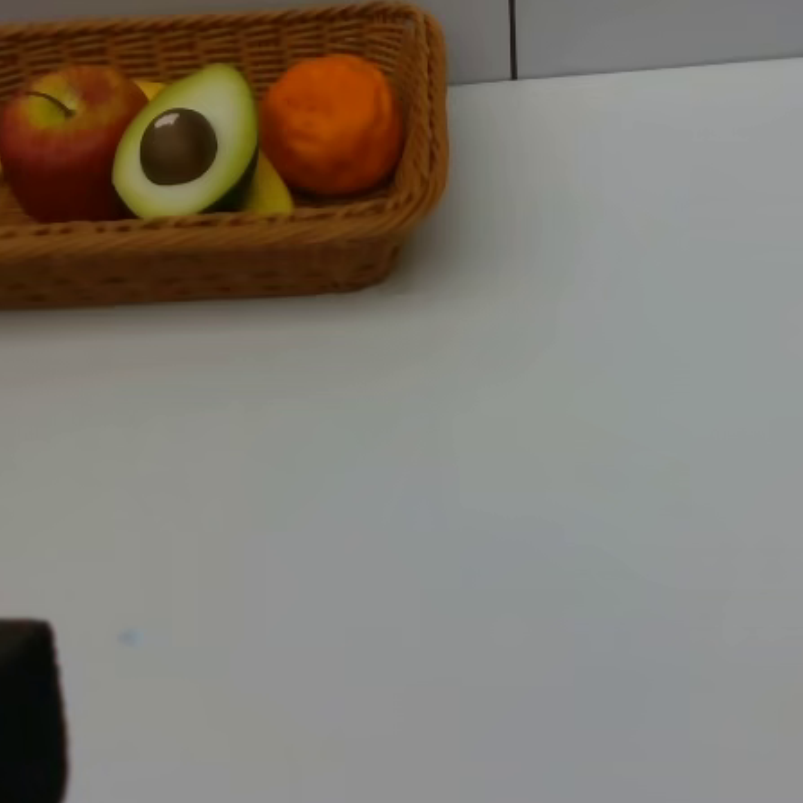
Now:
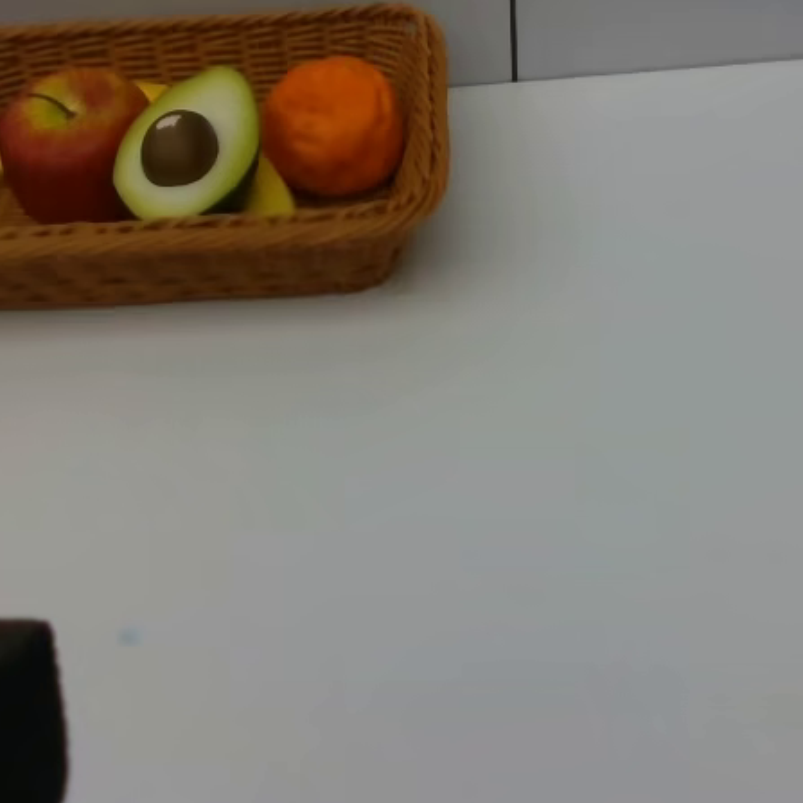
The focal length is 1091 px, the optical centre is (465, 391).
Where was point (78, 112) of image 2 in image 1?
[76, 110]
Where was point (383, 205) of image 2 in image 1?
[382, 204]
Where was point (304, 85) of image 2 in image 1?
[303, 83]
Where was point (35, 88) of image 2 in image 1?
[33, 87]
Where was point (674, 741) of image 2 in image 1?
[673, 740]
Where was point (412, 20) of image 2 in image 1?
[411, 18]
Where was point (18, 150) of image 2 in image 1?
[17, 148]
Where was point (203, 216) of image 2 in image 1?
[202, 215]
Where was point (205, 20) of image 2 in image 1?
[204, 18]
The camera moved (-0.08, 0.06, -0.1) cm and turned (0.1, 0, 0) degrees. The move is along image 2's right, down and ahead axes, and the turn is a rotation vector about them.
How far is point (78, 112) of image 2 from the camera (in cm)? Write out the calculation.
Same point in image 1: (76, 110)
Lens distortion: small
Without the rotation = (76, 110) rotated by (-0.1, 0, 0) degrees = (76, 112)
Disparity in x = 76 - 78 = -2 px, too small to triangulate
Estimated depth ≈ 53.6 cm
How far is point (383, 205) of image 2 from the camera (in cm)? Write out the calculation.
Same point in image 1: (382, 204)
Lens distortion: small
Without the rotation = (382, 204) rotated by (-0.1, 0, 0) degrees = (382, 206)
Disparity in x = 382 - 383 = -1 px, too small to triangulate
Estimated depth ≈ 50.2 cm
